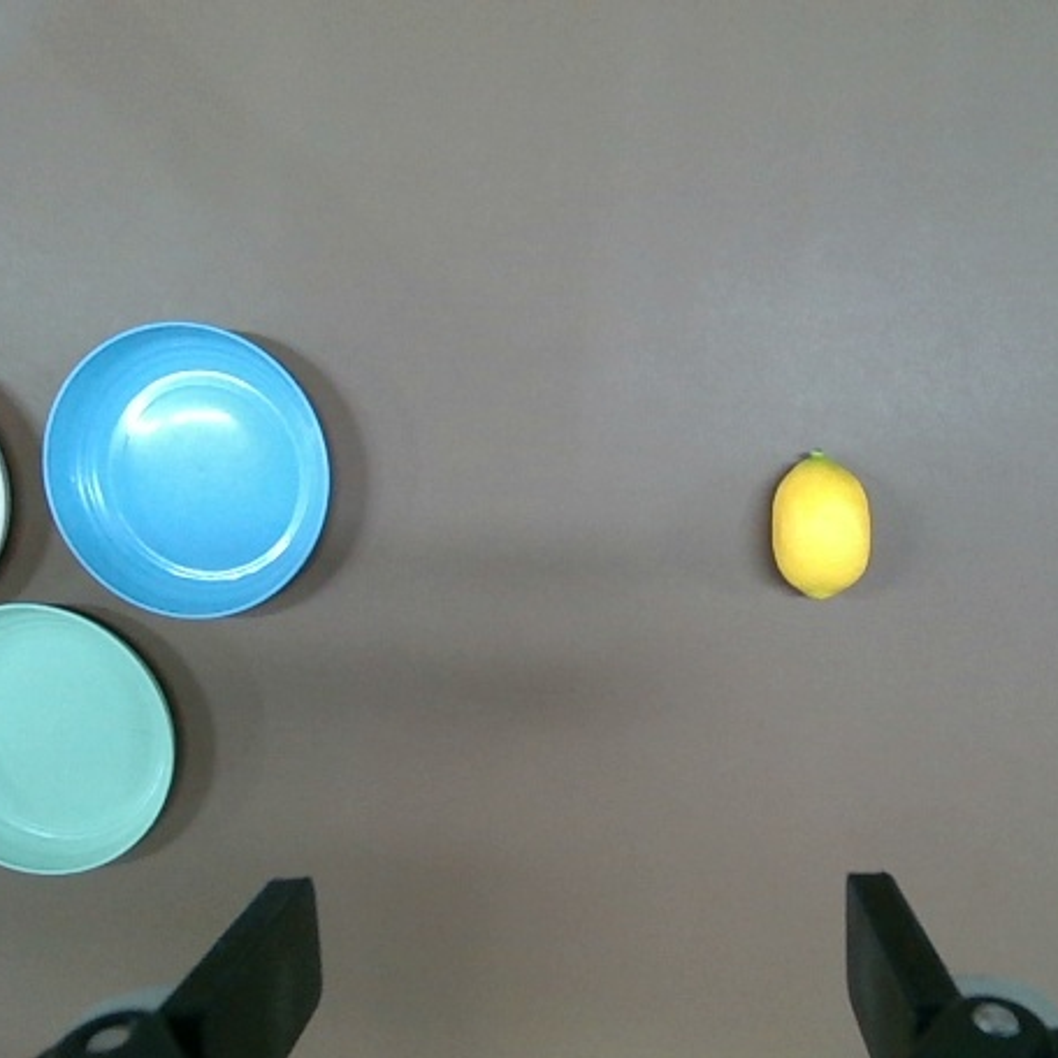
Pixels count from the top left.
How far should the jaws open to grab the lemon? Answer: It's about 5.7 cm across.
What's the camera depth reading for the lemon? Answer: The depth is 54.3 cm.
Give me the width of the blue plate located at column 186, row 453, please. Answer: About 19.4 cm.
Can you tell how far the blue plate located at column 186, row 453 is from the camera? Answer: Close to 60.5 cm.
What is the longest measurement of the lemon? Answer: Estimated 9.0 cm.
